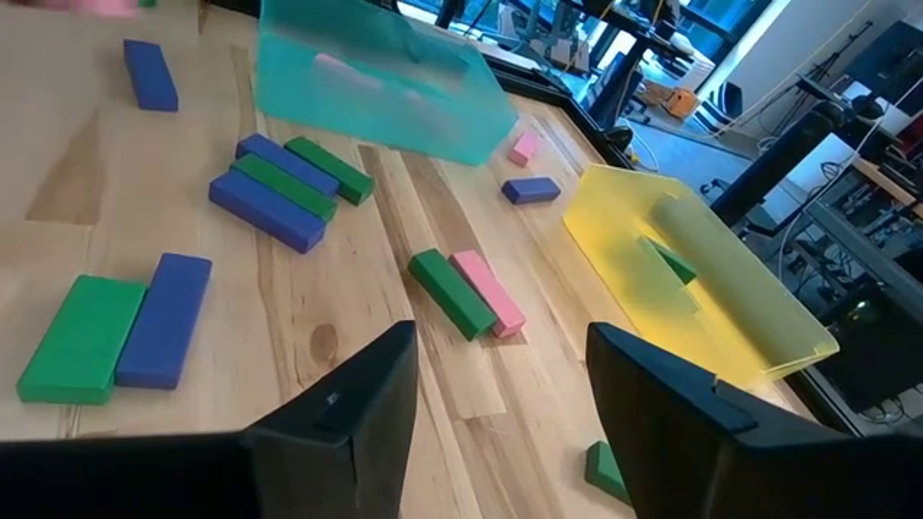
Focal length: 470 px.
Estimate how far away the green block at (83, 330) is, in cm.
21.5
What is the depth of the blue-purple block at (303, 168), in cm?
33.7
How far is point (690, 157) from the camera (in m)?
4.022
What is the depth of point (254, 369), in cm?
24.8
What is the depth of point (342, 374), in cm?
7.7
